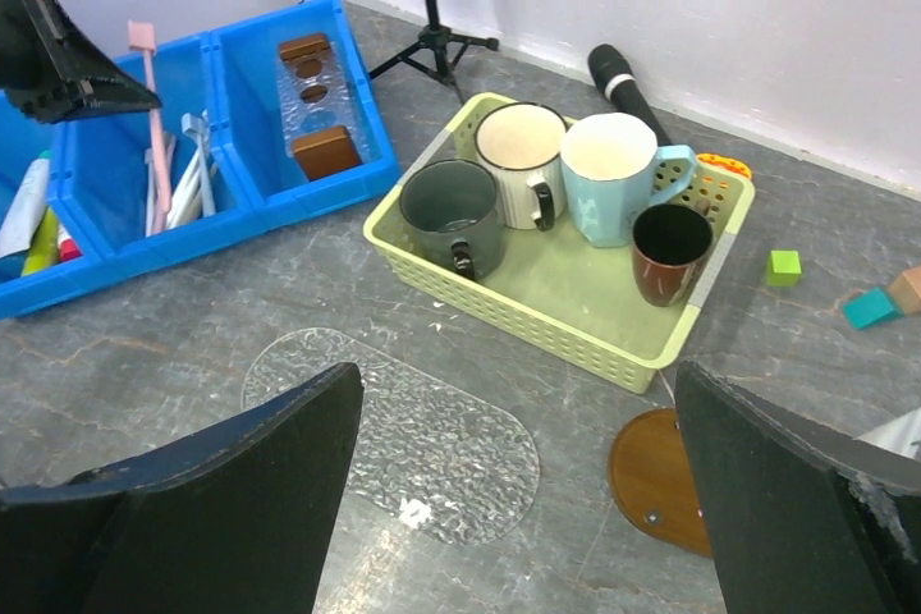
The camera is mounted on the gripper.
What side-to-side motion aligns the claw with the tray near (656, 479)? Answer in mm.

Something like 104 mm to the right.

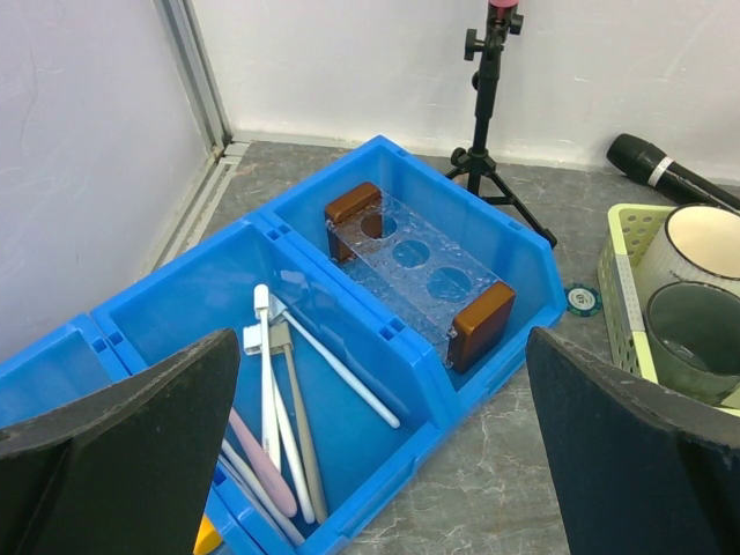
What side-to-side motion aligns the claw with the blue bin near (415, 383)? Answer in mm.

Something like 22 mm to the right.

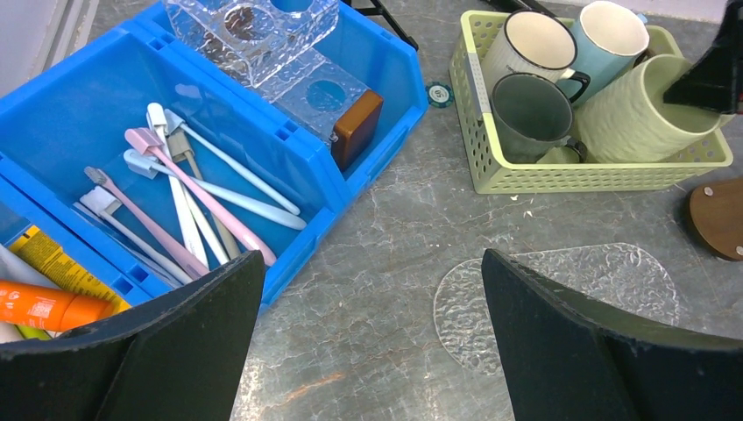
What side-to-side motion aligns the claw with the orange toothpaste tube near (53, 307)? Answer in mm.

Something like 232 mm to the left.

